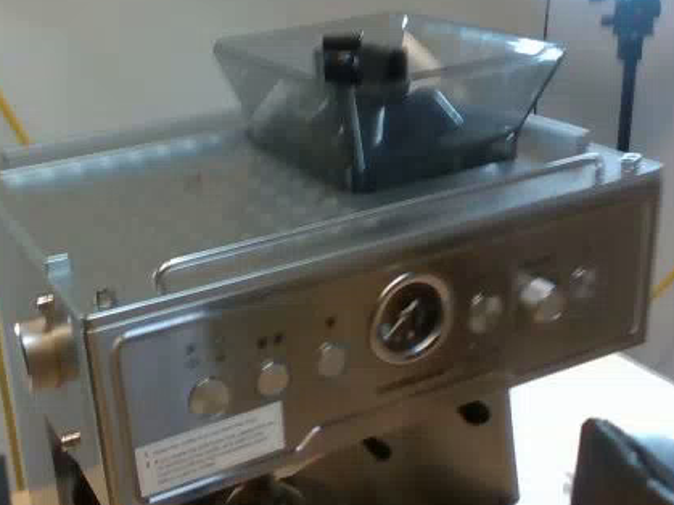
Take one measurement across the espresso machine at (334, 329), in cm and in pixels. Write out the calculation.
Actual size ≈ 32.8 cm
Endpoints: (15, 329), (644, 329)
Size in pixels = 644 - 15 = 629 px
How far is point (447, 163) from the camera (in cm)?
50.8
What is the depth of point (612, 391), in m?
0.914
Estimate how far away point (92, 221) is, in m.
0.480
